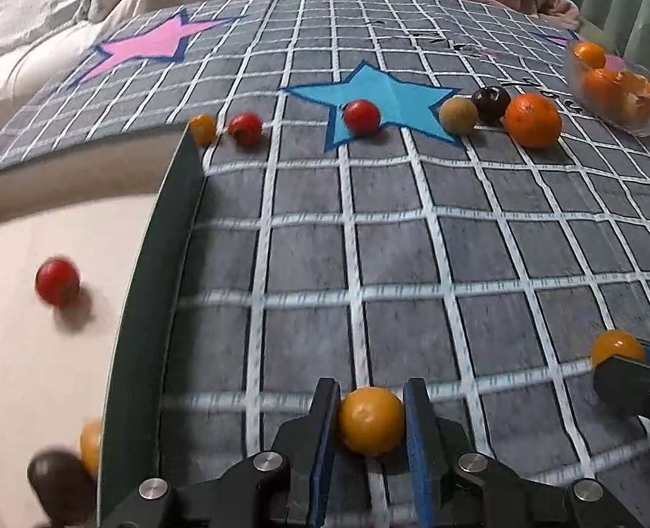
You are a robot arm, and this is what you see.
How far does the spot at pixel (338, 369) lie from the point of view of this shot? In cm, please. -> About 13.2cm.
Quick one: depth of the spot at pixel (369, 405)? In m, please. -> About 0.105m from the camera.
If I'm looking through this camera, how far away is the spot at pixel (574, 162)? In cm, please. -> It's about 20.7cm away.
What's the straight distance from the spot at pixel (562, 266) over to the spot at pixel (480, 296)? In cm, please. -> Close to 5.2cm.
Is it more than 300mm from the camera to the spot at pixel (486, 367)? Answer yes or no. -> no
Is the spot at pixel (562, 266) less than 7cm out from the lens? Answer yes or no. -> no
